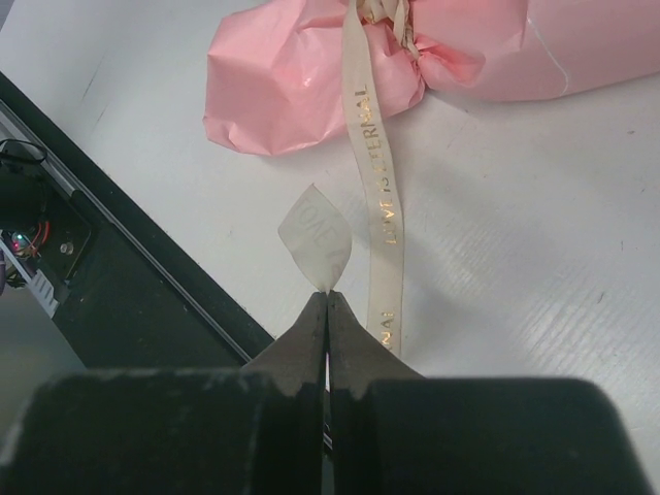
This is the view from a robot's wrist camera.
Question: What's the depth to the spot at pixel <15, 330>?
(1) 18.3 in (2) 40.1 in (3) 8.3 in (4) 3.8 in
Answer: 1

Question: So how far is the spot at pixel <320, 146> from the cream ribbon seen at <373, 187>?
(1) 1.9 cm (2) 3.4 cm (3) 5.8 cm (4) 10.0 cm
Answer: 3

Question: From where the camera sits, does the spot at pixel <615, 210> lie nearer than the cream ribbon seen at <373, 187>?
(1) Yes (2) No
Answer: 1

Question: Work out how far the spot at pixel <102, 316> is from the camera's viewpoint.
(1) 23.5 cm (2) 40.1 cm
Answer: 2

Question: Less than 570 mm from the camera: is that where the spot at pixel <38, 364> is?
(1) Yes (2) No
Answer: 1

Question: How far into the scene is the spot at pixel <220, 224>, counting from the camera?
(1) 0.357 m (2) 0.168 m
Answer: 1

